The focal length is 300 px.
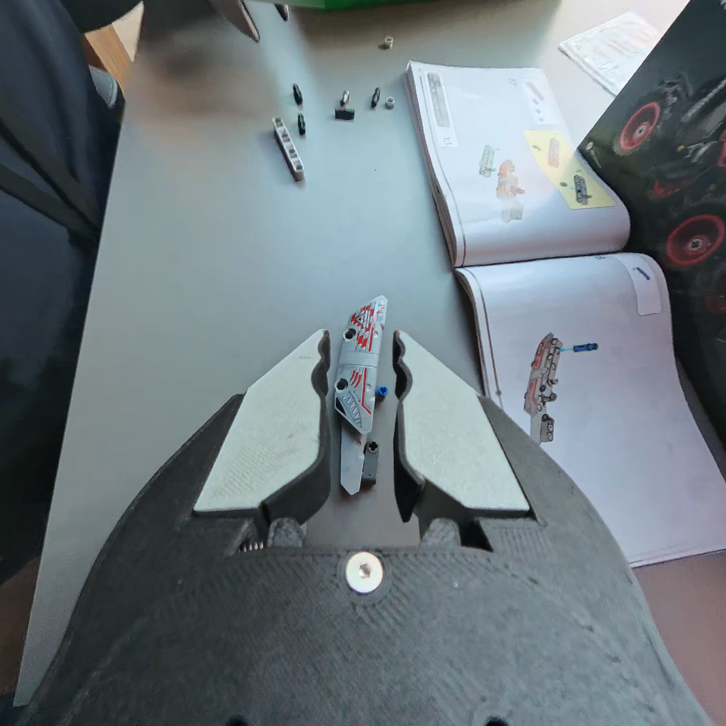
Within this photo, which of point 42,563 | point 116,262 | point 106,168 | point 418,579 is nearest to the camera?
point 418,579

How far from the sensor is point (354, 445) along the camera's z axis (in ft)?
0.558

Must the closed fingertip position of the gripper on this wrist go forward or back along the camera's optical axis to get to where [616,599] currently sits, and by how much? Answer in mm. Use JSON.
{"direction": "back", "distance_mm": 102}

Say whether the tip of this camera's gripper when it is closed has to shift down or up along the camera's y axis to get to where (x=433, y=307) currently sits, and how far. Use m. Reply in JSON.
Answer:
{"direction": "up", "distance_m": 0.023}

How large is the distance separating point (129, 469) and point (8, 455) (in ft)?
0.350

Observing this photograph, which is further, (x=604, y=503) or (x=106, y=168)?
(x=106, y=168)

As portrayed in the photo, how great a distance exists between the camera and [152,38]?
0.260 meters

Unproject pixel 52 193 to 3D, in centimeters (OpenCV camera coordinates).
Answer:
(-20.6, -11.2, 20.2)

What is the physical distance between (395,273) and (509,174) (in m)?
0.120

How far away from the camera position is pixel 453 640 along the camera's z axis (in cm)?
4.3

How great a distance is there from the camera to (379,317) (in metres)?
0.183

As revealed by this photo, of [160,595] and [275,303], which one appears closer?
[160,595]

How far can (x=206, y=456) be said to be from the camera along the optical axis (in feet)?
0.243

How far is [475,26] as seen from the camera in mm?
289

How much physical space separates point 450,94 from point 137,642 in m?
0.351

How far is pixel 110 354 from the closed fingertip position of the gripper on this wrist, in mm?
153

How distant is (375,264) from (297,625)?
199mm

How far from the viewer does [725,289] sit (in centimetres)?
17.1

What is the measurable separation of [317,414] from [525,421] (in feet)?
0.487

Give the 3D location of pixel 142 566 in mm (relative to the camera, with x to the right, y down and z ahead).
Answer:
(-39, 36, 54)

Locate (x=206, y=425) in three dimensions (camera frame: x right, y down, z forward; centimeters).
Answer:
(-4.3, 1.7, 8.3)

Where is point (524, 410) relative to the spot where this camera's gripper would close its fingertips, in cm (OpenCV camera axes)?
(9.9, 4.3, 3.3)

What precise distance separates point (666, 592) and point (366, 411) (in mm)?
186

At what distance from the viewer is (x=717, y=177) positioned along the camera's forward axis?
0.547 feet

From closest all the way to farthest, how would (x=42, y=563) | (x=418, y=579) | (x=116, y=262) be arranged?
(x=418, y=579)
(x=42, y=563)
(x=116, y=262)

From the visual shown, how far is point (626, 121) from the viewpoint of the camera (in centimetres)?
20.7
